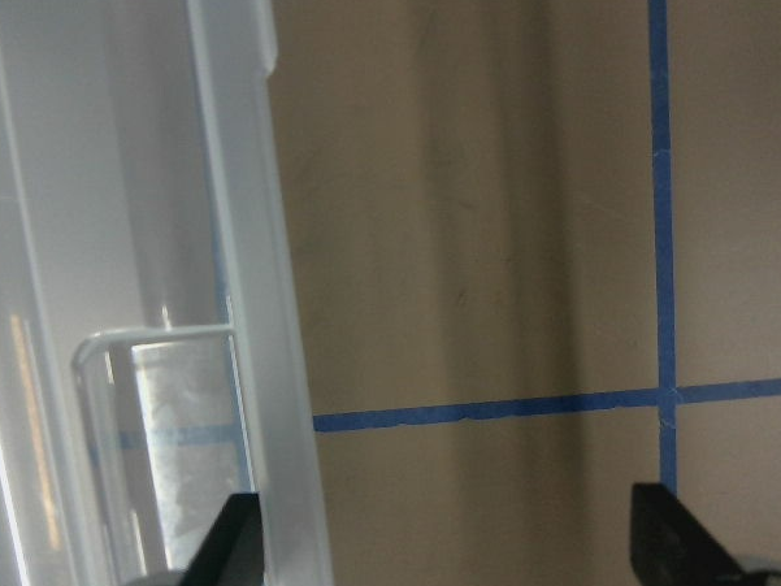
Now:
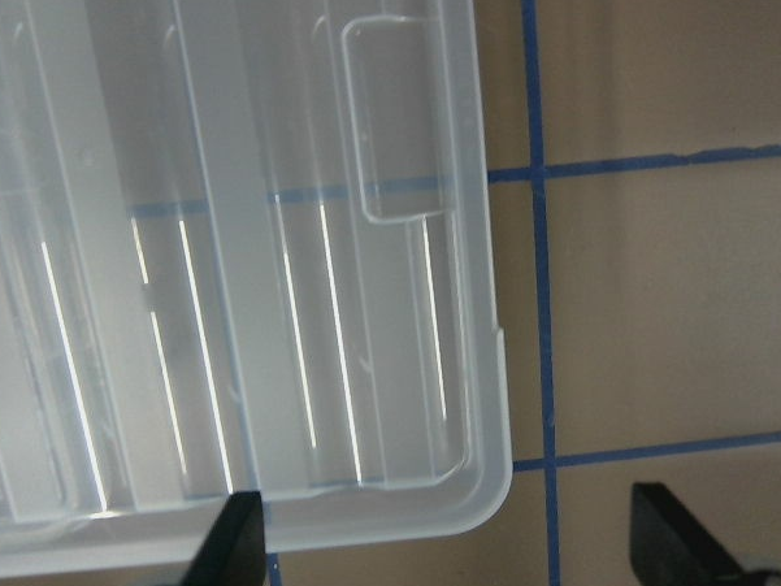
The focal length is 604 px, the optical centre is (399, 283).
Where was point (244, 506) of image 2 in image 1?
on the gripper
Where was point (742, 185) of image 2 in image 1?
out of view
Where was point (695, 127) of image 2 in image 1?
out of view
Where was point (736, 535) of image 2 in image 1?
out of view
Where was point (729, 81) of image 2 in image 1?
out of view
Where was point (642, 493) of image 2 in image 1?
on the gripper
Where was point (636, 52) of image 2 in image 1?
out of view
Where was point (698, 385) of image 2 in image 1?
out of view
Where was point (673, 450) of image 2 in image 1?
out of view
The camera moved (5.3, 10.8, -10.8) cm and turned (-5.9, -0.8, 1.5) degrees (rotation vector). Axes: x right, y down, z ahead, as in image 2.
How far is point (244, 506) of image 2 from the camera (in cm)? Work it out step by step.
In image 1: it moves with the camera, so can't triangulate
Depth by eye ≈ 13.8 cm
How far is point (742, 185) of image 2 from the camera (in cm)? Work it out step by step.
In image 1: out of view, so can't triangulate
Depth by eye ≈ 46.2 cm
